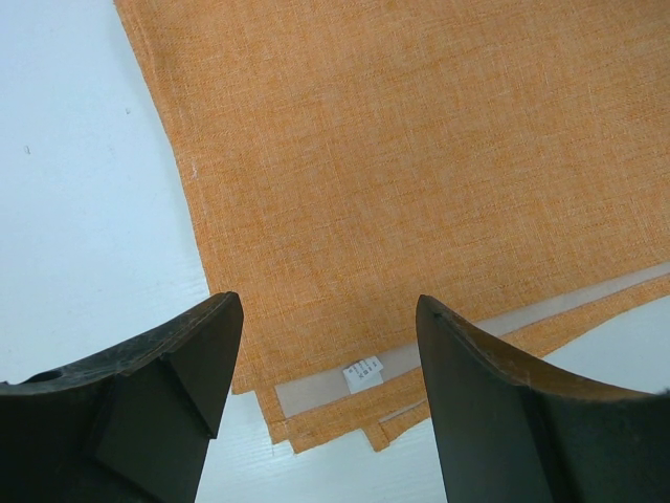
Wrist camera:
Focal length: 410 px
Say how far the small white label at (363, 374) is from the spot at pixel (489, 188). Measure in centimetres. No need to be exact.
about 17 centimeters
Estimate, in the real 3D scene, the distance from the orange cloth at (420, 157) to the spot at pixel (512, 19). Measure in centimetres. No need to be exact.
about 13 centimeters
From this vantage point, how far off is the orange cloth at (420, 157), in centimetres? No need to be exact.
about 31 centimeters
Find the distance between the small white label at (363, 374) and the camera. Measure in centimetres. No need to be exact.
about 30 centimeters
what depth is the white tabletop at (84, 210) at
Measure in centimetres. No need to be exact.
about 33 centimeters
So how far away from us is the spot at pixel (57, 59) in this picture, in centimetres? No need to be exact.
about 34 centimeters
